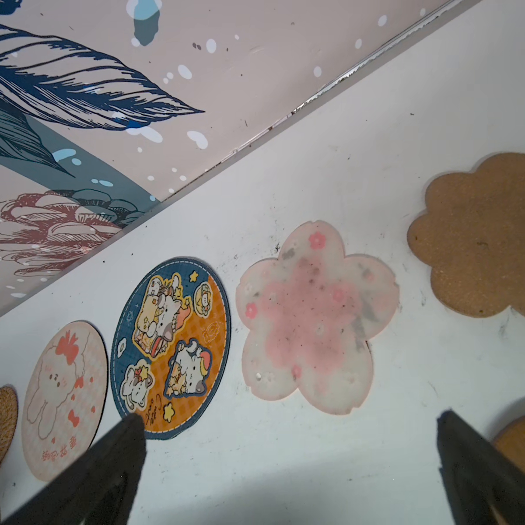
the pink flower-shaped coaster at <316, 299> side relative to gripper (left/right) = Right
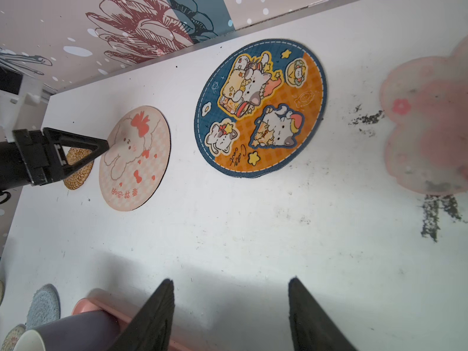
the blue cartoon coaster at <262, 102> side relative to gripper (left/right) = Right
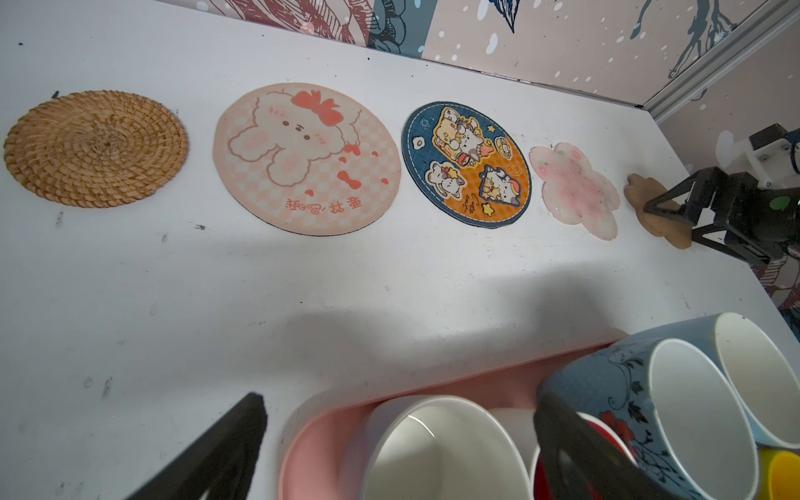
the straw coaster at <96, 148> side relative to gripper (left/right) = Left
